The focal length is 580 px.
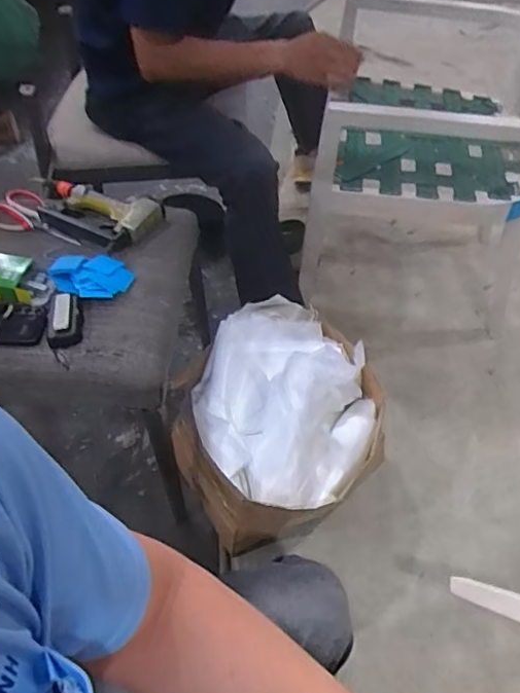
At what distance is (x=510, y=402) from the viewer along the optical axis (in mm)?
1399

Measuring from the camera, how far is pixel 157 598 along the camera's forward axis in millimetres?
412

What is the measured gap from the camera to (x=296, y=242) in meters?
1.792

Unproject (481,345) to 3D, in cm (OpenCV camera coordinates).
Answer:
(57.5, -0.1, 151.7)

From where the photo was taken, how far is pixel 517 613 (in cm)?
74.1

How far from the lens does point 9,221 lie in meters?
1.069

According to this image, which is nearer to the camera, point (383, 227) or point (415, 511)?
point (415, 511)

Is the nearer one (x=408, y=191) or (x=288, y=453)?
(x=288, y=453)

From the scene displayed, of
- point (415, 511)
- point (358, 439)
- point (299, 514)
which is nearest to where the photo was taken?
point (299, 514)

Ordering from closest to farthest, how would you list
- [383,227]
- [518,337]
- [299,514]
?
[299,514]
[518,337]
[383,227]

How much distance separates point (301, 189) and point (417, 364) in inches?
30.48

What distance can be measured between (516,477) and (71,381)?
95.1 cm

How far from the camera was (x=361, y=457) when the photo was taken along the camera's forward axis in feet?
3.582

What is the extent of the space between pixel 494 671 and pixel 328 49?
115.3 centimetres

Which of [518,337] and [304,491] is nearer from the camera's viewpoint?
[304,491]

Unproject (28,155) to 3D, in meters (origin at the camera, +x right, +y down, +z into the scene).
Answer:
(-0.831, -0.685, 2.073)

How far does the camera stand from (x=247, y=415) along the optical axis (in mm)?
1093

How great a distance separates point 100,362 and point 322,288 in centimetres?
90.0

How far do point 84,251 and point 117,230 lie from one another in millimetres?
70

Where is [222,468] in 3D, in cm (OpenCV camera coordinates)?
(-6.4, 21.1, 100.4)

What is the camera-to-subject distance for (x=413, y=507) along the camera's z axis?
123.5cm

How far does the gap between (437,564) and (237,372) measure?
1.818 ft

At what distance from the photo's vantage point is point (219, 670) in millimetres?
389
